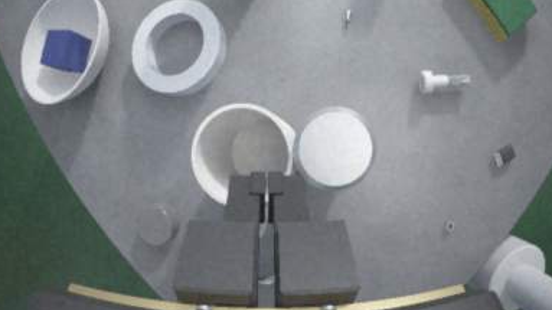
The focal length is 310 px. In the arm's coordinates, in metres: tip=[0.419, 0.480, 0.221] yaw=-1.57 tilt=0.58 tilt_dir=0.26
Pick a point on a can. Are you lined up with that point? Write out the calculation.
Can: pixel (335, 149)
Spot straight below the gripper: (295, 164)
Error right in the image ≈ 0.033 m
Error up in the image ≈ 0.016 m
Image right, in the arm's axes = (cos(yaw), sin(yaw)) = (cos(-1.57), sin(-1.57)) = (0.001, -1.000)
Image up, in the arm's axes = (-sin(yaw), cos(yaw)) = (1.000, 0.001)
Move = error right · image right + error up · image up = 0.033 · (0.001, -1.000) + 0.016 · (1.000, 0.001) = (0.016, -0.033) m
New position = tip + move = (0.419, 0.480) + (0.016, -0.033) = (0.435, 0.447) m
Distance to move = √(0.016² + (-0.033)²) = 0.037 m
Lined up (within 0.02 m)? 0.037 ≥ 0.02, so no
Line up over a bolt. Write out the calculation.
Bolt: pixel (450, 81)
Spot straight below the gripper: (295, 164)
Error right in the image ≈ 0.168 m
Error up in the image ≈ 0.081 m
Image right, in the arm's axes = (cos(yaw), sin(yaw)) = (cos(-1.57), sin(-1.57)) = (0.001, -1.000)
Image up, in the arm's axes = (-sin(yaw), cos(yaw)) = (1.000, 0.001)
Move = error right · image right + error up · image up = 0.168 · (0.001, -1.000) + 0.081 · (1.000, 0.001) = (0.081, -0.168) m
New position = tip + move = (0.419, 0.480) + (0.081, -0.168) = (0.500, 0.312) m
Distance to move = √(0.081² + (-0.168)²) = 0.187 m
Already lined up (within 0.02 m)? 0.187 ≥ 0.02, so no
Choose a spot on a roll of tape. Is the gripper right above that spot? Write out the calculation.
Roll of tape: pixel (159, 28)
Spot straight below the gripper: (295, 164)
Error right in the image ≈ -0.161 m
Error up in the image ≈ 0.161 m
Image right, in the arm's axes = (cos(yaw), sin(yaw)) = (cos(-1.57), sin(-1.57)) = (0.001, -1.000)
Image up, in the arm's axes = (-sin(yaw), cos(yaw)) = (1.000, 0.001)
Move = error right · image right + error up · image up = -0.161 · (0.001, -1.000) + 0.161 · (1.000, 0.001) = (0.161, 0.161) m
New position = tip + move = (0.419, 0.480) + (0.161, 0.161) = (0.580, 0.641) m
Distance to move = √(0.161² + 0.161²) = 0.228 m
Lined up (within 0.02 m)? 0.228 ≥ 0.02, so no
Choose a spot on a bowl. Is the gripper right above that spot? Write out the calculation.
Bowl: pixel (59, 16)
Spot straight below the gripper: (295, 164)
Error right in the image ≈ -0.332 m
Error up in the image ≈ 0.202 m
Image right, in the arm's axes = (cos(yaw), sin(yaw)) = (cos(-1.57), sin(-1.57)) = (0.001, -1.000)
Image up, in the arm's axes = (-sin(yaw), cos(yaw)) = (1.000, 0.001)
Move = error right · image right + error up · image up = -0.332 · (0.001, -1.000) + 0.202 · (1.000, 0.001) = (0.202, 0.332) m
New position = tip + move = (0.419, 0.480) + (0.202, 0.332) = (0.621, 0.812) m
Distance to move = √(0.202² + 0.332²) = 0.389 m
Lined up (within 0.02 m)? 0.389 ≥ 0.02, so no
